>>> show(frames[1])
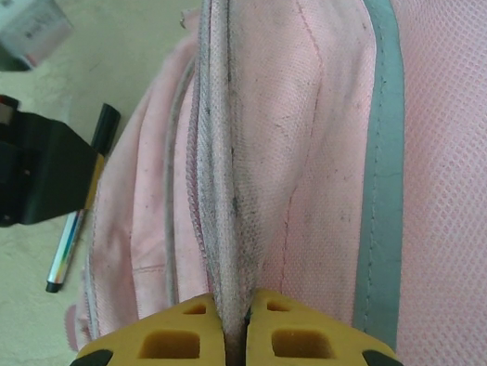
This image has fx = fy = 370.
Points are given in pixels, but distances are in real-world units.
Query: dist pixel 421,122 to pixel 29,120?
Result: 191 mm
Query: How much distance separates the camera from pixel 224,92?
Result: 91 mm
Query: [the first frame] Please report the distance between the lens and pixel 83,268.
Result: 257 mm
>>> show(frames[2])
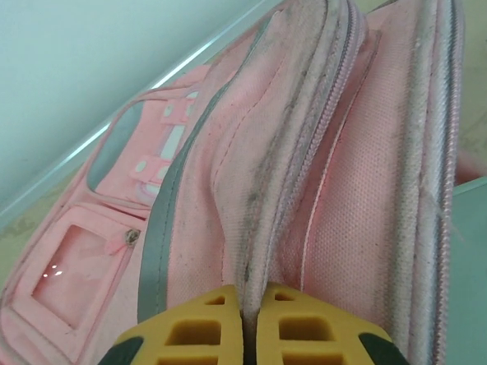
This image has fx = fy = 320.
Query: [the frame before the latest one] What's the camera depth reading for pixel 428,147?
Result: 153 mm
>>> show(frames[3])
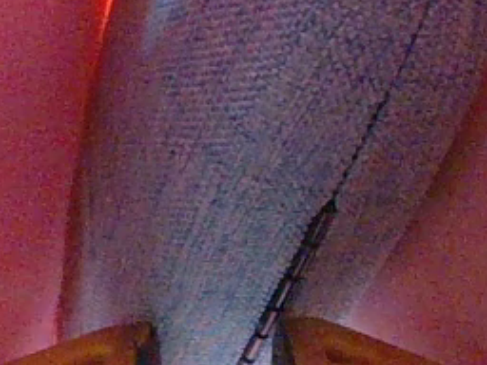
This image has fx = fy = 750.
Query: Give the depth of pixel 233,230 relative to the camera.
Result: 82 mm
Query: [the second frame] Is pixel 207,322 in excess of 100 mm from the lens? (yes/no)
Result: no
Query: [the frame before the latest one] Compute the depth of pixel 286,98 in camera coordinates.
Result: 98 mm
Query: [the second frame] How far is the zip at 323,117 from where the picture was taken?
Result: 91 mm
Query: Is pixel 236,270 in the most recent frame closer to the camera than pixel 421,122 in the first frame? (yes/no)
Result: yes
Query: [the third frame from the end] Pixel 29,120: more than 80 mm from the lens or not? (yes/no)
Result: yes
